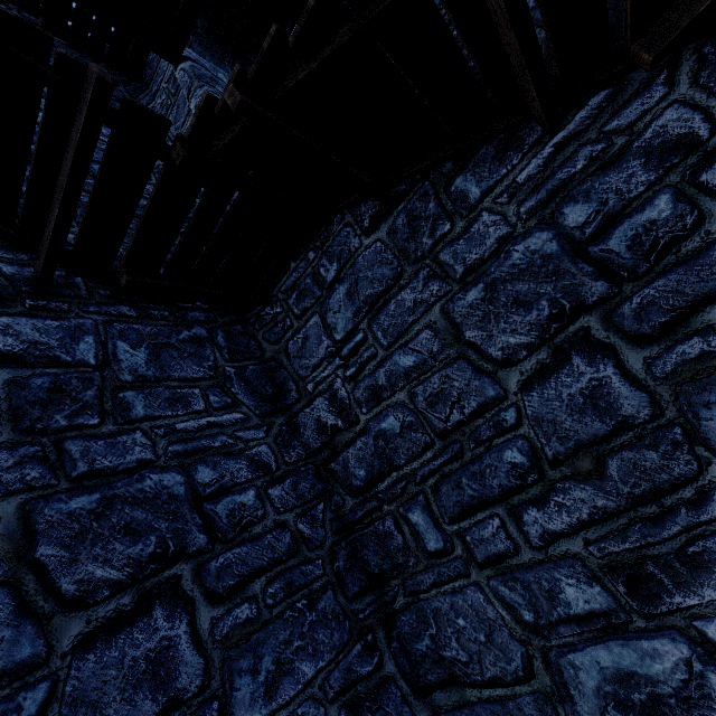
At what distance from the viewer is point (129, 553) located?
2637 mm

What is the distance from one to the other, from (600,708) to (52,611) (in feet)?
12.5

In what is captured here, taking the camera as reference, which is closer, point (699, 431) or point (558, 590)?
point (699, 431)

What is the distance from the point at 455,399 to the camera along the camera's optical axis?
3238mm

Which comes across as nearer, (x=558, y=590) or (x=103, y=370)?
(x=558, y=590)

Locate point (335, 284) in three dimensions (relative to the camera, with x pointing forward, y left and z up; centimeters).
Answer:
(409, 26, 84)

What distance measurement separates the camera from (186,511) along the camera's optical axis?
10.1 ft

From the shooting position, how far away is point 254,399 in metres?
4.34

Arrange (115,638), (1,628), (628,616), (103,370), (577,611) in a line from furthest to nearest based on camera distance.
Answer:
(103,370) > (577,611) > (628,616) > (115,638) > (1,628)

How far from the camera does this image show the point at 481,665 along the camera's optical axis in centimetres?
312

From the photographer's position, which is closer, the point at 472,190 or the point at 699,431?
the point at 699,431

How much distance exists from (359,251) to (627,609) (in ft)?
12.2

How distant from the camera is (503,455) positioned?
2.99m

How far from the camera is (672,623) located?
2357 millimetres

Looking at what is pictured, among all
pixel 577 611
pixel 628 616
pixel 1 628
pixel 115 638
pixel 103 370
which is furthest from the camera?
pixel 103 370

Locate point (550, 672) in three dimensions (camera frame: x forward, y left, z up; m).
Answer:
(2.79, -1.51, -2.46)

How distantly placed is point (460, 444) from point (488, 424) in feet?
1.06

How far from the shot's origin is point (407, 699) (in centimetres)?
326

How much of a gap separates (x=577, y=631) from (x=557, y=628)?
138mm

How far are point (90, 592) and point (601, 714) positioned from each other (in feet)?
12.1

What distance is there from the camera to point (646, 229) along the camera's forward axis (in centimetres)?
242

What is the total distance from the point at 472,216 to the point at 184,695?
4.15 meters

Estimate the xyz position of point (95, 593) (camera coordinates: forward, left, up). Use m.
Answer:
(2.39, 1.75, -1.57)
